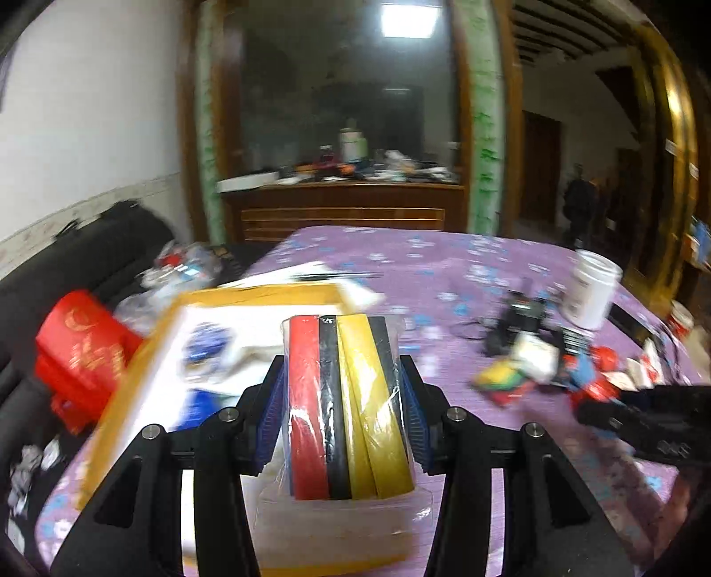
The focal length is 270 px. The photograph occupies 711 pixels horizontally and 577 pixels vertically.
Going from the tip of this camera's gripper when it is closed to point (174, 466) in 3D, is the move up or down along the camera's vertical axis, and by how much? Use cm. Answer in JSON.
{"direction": "down", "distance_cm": 1.9}

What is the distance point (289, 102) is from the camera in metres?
1.15

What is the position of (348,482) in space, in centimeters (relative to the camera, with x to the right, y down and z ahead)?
(0.2, 6.6, 7.8)

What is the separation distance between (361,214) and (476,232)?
0.65m

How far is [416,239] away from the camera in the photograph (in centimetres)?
62.3

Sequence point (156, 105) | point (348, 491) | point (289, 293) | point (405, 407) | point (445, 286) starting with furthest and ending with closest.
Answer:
point (156, 105)
point (445, 286)
point (289, 293)
point (405, 407)
point (348, 491)

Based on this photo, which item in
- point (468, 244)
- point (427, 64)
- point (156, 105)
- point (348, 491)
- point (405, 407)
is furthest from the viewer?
point (156, 105)

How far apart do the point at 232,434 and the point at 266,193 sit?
130.2cm

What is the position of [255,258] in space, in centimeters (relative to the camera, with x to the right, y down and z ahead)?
(-38.2, -14.1, 117.0)

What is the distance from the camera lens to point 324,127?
3.943 ft

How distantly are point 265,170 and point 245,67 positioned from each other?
651mm

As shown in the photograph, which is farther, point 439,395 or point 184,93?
point 184,93

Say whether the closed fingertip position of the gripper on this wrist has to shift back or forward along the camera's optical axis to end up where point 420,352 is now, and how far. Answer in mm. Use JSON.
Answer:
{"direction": "forward", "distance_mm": 161}

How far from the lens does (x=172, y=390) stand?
0.706 feet

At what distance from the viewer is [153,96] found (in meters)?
1.01

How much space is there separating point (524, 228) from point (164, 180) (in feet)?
14.46

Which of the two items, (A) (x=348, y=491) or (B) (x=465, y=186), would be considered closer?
(A) (x=348, y=491)

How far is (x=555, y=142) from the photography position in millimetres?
3062

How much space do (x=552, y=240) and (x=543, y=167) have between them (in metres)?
1.48

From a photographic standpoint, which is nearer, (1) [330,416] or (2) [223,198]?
(1) [330,416]

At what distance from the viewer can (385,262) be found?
1.720 ft

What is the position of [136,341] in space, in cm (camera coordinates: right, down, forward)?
(-52.0, 12.9, 54.2)

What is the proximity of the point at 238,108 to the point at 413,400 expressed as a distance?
5.327ft

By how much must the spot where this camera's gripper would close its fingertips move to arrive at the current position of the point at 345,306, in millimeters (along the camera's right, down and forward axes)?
(4, -17, 185)

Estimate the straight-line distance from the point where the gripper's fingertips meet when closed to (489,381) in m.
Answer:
0.17

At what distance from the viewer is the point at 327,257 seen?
54.6 cm

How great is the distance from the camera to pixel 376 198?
44.95 inches
